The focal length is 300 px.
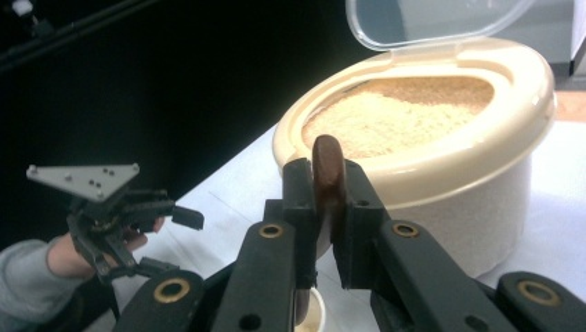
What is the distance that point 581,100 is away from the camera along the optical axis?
0.384 m

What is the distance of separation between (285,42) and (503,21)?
4.171 feet

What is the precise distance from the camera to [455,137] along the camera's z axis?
164 mm

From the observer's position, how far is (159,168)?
118.5 cm

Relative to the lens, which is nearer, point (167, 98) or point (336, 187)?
point (336, 187)

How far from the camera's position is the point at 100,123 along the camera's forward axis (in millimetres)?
1030

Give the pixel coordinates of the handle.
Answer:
(328, 172)

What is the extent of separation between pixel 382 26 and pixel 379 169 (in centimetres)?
18.6

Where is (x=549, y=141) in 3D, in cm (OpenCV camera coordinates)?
(27.9, -2.6, 32.4)

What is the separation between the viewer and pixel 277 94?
1416 mm

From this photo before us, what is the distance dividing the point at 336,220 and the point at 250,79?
4.313 ft

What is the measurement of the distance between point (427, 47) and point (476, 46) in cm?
4.0

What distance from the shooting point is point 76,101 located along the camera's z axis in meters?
0.978

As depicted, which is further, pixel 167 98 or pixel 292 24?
pixel 292 24

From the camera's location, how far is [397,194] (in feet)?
0.542

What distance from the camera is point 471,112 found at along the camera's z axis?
8.45 inches

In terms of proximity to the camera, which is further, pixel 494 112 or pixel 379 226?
pixel 494 112

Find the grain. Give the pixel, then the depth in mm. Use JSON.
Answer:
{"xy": [393, 114], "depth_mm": 259}

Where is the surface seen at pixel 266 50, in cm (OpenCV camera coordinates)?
(-11.7, -51.0, 133.0)
